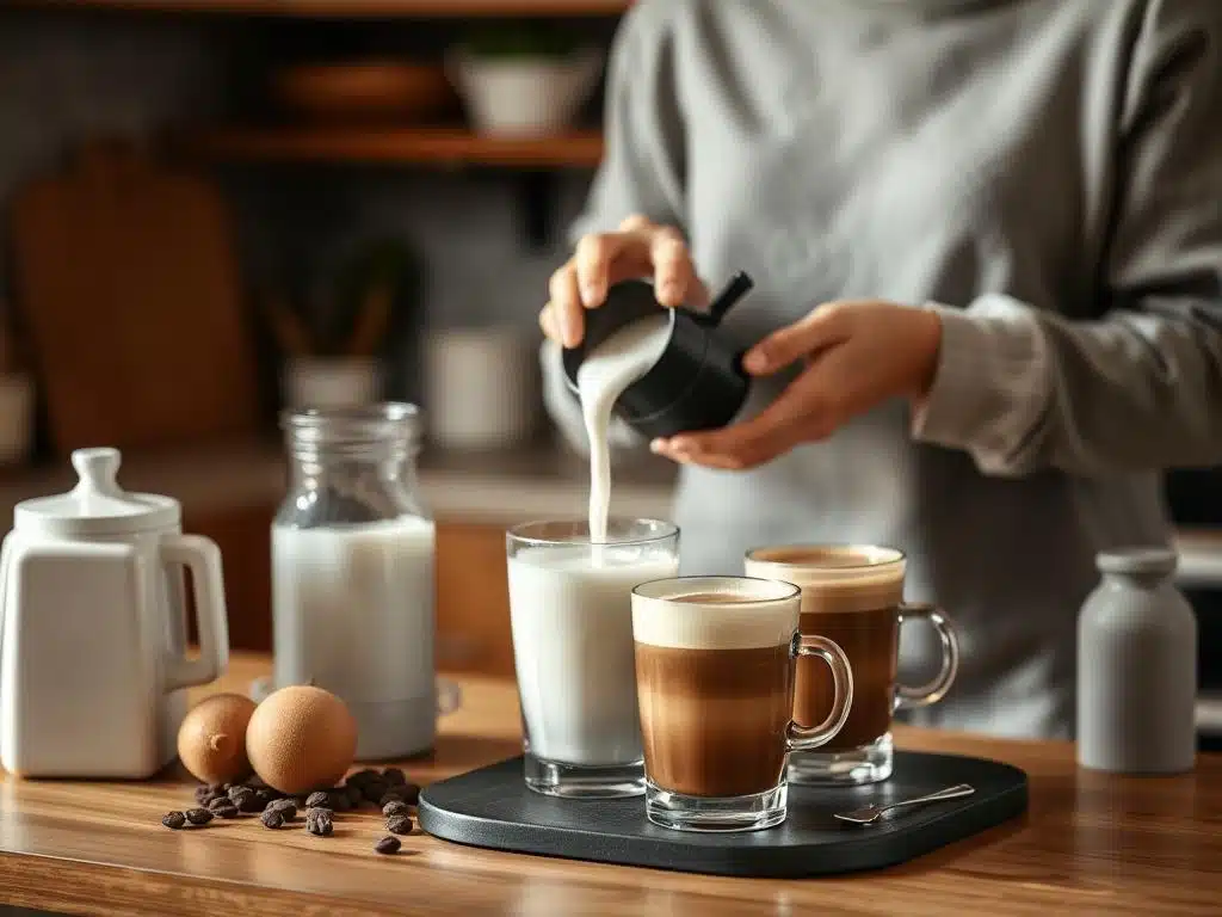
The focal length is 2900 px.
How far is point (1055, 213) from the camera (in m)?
1.72
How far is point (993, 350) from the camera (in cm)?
158.0
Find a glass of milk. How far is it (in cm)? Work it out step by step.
Pixel: (357, 573)
Opposite edges: (340, 410), (376, 757)
Size in the image = sqrt((376 - 340)**2 + (757 - 410)**2) = 349 px
Physical size ~ 17.9 cm
Distance from the camera = focal length * physical size / size in the image = 2900 * 17.9 / 349 = 148.7 cm
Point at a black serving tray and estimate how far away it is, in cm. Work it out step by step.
Pixel: (732, 855)
Opposite edges: (424, 825), (1025, 806)
Size in the image = sqrt((1025 - 424)**2 + (825 - 806)**2) = 601 px
Physical size ~ 27.4 cm
Distance from the camera = focal length * physical size / size in the image = 2900 * 27.4 / 601 = 132.2 cm
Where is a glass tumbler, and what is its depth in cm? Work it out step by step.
Pixel: (581, 651)
Opposite edges: (576, 795), (584, 523)
Size in the image = sqrt((584 - 576)**2 + (795 - 523)**2) = 272 px
Physical size ~ 12.9 cm
Distance from the camera = focal length * physical size / size in the image = 2900 * 12.9 / 272 = 137.5 cm
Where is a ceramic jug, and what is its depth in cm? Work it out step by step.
Pixel: (1136, 668)
Opposite edges: (1136, 548), (1136, 773)
Size in the image = 773 - 548 = 225 px
Physical size ~ 11.4 cm
Distance from the camera = focal length * physical size / size in the image = 2900 * 11.4 / 225 = 146.9 cm
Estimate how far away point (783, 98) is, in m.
1.79
